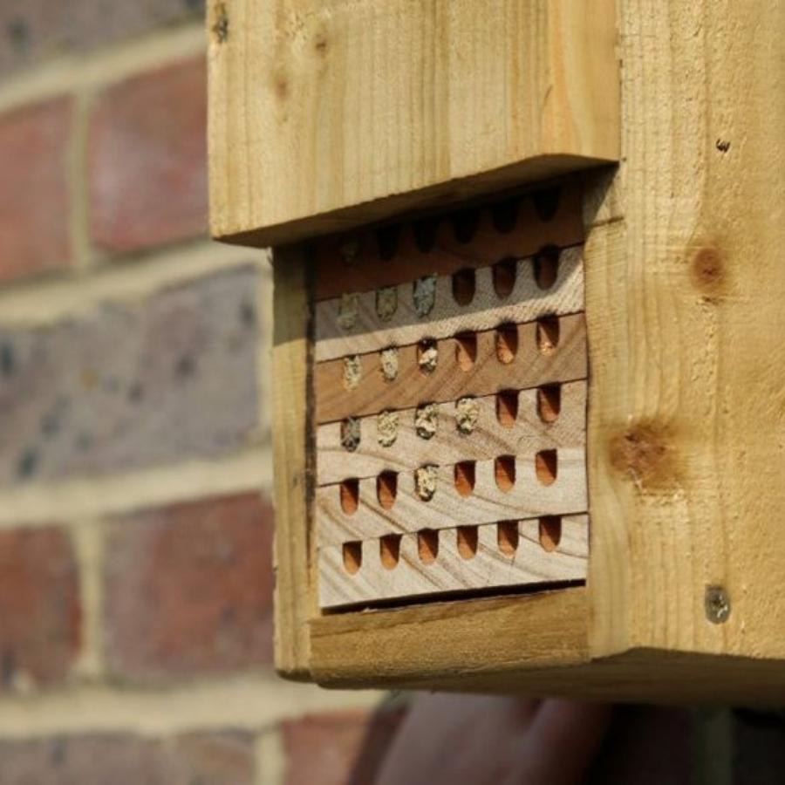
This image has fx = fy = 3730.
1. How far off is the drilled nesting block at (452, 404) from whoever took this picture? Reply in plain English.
In this image, the depth of the drilled nesting block at (452, 404) is roughly 1.01 meters.
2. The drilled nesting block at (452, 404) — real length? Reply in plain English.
The longest visible dimension of the drilled nesting block at (452, 404) is 0.11 meters.
